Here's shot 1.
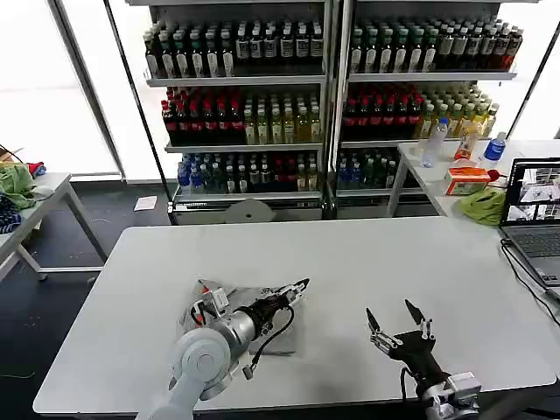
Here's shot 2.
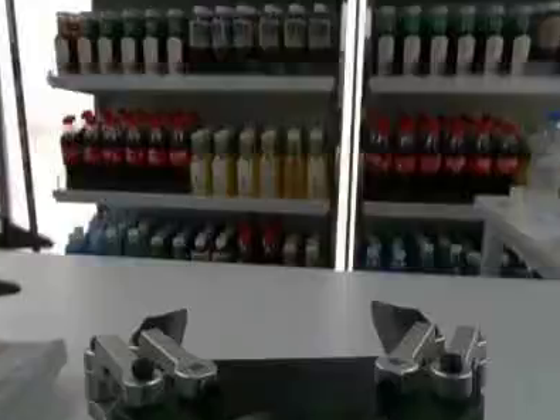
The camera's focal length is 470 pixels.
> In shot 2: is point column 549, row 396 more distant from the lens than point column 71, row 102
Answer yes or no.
no
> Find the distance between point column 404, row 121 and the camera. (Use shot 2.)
around 1.41 metres
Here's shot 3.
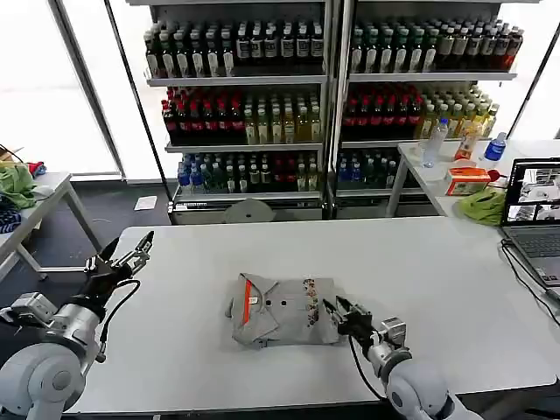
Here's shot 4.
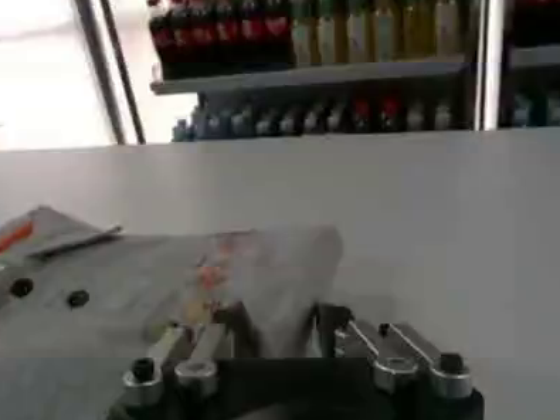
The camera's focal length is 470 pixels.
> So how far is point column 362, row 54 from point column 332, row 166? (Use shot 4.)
around 0.85 metres
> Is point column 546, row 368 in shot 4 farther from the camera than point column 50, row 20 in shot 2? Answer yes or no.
no
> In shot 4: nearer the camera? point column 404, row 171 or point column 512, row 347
point column 512, row 347
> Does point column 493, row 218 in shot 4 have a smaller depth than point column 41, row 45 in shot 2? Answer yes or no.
yes
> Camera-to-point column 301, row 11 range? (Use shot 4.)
around 1.24 metres
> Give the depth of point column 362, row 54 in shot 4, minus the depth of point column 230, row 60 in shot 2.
-0.20 metres
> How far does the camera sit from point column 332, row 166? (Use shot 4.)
around 0.47 metres
